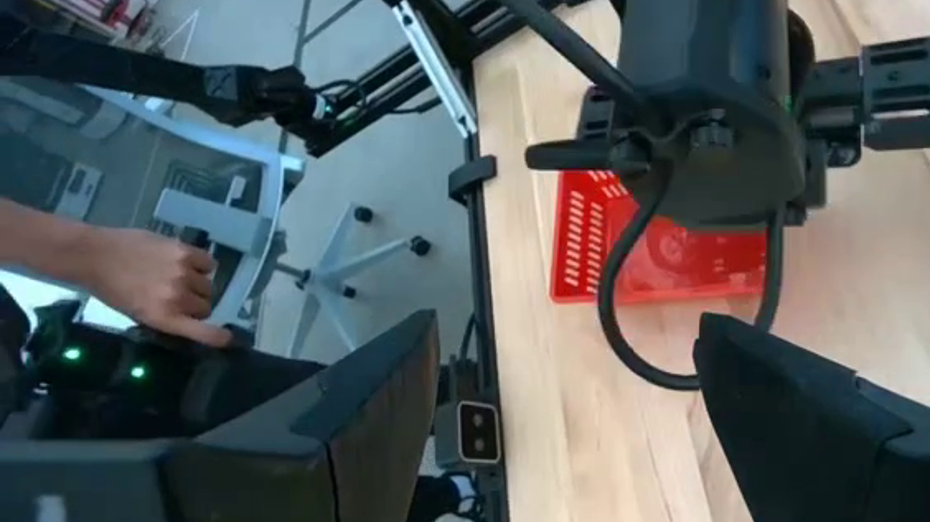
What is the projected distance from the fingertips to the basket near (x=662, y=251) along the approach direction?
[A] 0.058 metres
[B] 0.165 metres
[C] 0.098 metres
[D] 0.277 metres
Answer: D
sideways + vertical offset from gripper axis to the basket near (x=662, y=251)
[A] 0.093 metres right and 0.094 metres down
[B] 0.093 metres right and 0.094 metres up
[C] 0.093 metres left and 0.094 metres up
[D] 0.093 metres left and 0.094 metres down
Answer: A
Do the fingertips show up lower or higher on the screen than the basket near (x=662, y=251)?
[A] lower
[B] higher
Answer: A
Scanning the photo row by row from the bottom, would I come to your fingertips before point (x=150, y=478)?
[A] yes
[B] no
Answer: B
